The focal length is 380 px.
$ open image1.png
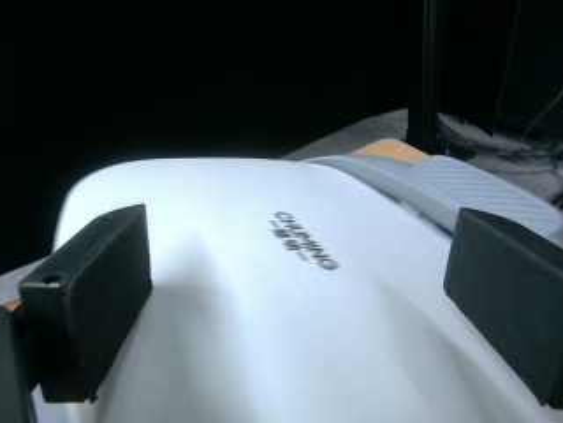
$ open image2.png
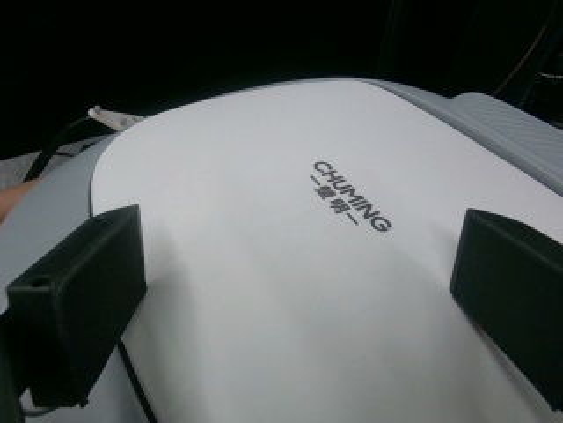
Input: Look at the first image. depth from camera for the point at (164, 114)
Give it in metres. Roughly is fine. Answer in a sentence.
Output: From the lens, the point at (164, 114) is about 1.2 metres away.
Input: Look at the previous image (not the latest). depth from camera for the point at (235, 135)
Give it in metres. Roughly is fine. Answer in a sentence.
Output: Along the camera's viewing axis, the point at (235, 135) is 1.4 metres out.
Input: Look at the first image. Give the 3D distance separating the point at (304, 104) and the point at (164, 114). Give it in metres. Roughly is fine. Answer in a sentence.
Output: The 3D distance between the point at (304, 104) and the point at (164, 114) comes to 0.5 metres.
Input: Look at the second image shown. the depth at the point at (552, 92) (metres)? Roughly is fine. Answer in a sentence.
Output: From the lens, the point at (552, 92) is about 1.6 metres away.
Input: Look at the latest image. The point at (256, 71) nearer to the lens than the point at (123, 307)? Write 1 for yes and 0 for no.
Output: 0
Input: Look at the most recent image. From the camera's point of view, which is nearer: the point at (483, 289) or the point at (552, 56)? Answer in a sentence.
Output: Between the point at (483, 289) and the point at (552, 56), the one more in the foreground is the point at (483, 289).
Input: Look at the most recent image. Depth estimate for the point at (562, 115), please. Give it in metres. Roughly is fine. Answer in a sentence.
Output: From where the picture was taken, the point at (562, 115) is about 1.8 metres away.
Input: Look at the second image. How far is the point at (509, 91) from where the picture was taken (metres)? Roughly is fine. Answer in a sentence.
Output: The point at (509, 91) is at a depth of 1.4 metres.
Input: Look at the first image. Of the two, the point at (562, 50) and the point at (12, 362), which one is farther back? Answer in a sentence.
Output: Measured from the camera, the farther of the point at (562, 50) and the point at (12, 362) is the point at (562, 50).
